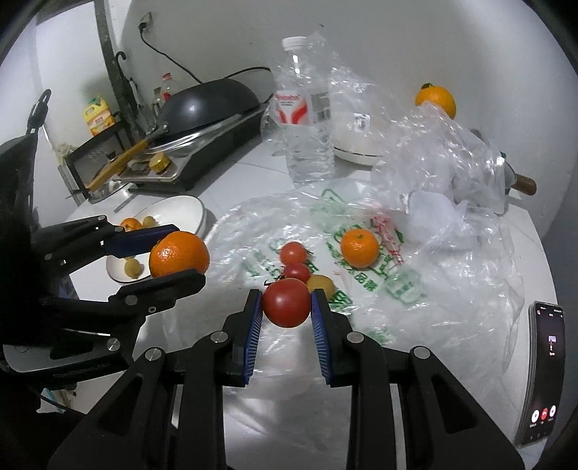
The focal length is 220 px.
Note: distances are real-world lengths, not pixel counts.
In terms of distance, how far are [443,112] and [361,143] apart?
17.2cm

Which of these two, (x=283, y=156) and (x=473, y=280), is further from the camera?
(x=283, y=156)

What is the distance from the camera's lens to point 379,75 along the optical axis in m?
0.414

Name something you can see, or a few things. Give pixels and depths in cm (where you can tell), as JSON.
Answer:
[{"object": "black pan", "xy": [213, 103], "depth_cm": 43.7}, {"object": "yellow fruit", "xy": [322, 284]}, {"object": "mandarin", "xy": [359, 248], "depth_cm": 20.4}, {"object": "printed plastic bag", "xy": [365, 286], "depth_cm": 20.5}, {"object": "phone", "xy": [544, 372]}, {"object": "red tomato", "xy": [286, 302], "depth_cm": 11.1}]

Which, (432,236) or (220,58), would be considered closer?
(432,236)

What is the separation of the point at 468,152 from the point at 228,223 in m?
0.250

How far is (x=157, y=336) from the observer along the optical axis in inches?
7.66

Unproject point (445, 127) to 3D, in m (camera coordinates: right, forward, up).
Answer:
(0.156, 0.156, 0.106)

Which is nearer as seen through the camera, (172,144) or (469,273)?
(469,273)

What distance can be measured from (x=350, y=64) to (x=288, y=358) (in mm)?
624

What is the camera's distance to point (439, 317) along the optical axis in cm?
15.8

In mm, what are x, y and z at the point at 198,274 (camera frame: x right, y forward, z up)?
(-51, 123, -22)

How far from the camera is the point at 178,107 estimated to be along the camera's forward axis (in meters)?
0.426

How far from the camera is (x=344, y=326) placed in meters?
0.090

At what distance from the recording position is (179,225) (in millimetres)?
323

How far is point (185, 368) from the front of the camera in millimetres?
63

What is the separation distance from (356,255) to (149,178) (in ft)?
1.285

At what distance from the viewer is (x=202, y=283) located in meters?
0.126
